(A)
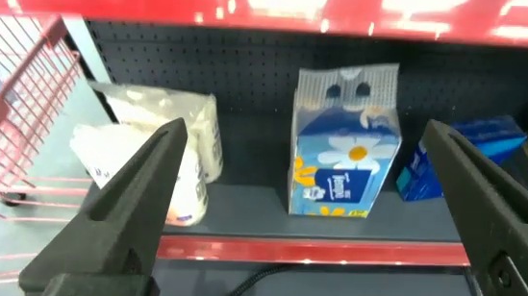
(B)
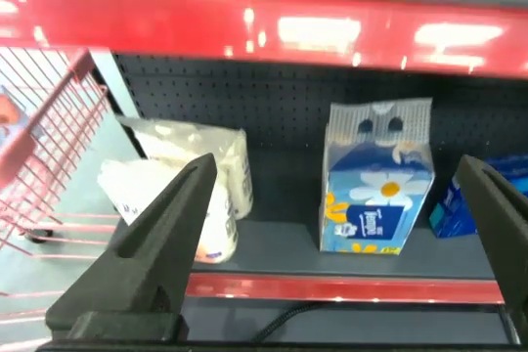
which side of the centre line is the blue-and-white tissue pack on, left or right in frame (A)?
right

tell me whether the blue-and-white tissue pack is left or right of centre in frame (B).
right

